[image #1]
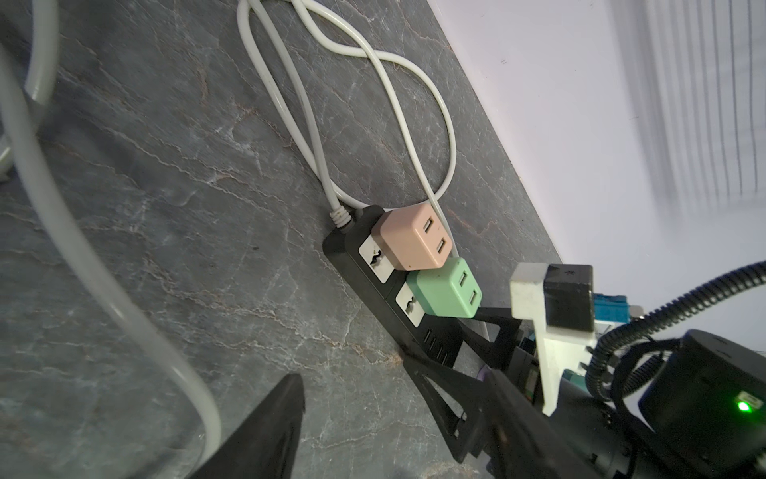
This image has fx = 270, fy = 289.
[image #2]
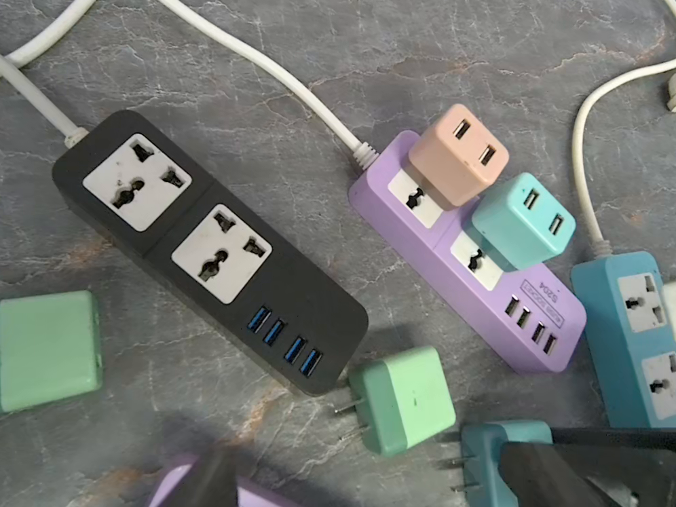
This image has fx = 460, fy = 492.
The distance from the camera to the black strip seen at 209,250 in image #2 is 21.7 centimetres.
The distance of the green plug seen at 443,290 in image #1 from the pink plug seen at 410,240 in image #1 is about 4.6 centimetres.
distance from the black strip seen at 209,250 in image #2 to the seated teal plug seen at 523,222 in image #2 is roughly 15.5 centimetres
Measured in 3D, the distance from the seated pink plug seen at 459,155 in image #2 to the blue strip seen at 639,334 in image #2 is 17.6 centimetres.
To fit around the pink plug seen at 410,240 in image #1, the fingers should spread 4.8 centimetres.
